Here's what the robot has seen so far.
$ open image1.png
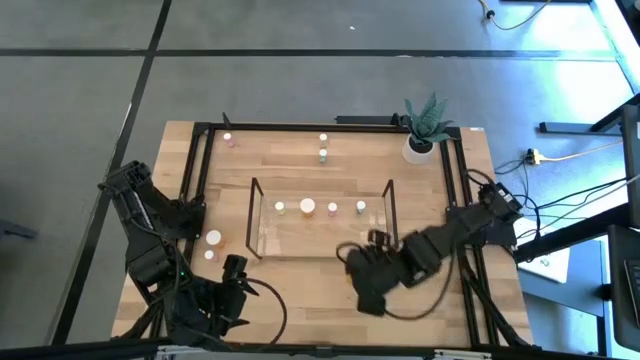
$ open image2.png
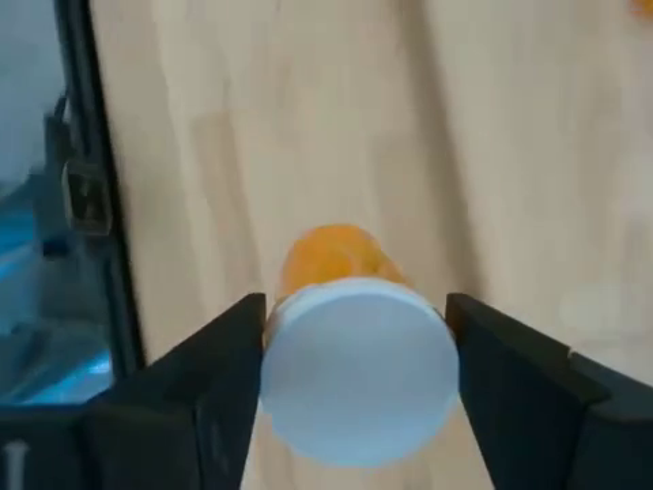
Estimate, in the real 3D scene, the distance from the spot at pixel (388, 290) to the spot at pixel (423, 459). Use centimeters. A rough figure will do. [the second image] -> 27 cm.
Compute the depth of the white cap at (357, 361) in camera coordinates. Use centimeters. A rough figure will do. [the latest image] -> 9 cm.
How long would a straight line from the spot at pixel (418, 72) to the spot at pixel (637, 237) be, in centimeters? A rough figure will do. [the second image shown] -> 18 cm.
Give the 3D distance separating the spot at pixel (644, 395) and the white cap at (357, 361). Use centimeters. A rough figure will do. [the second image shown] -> 5 cm.
